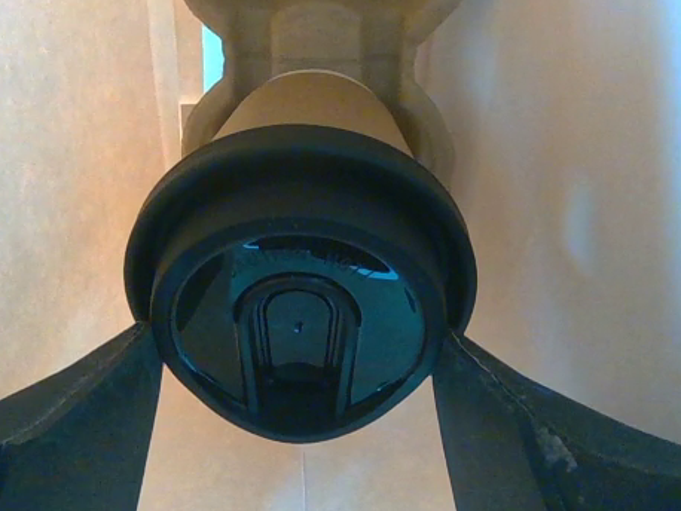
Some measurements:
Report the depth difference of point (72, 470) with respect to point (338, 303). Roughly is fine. Roughly -5 centimeters.
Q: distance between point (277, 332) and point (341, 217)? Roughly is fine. That's roughly 4 centimeters.
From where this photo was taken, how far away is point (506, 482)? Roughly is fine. I'd say 9 centimeters.
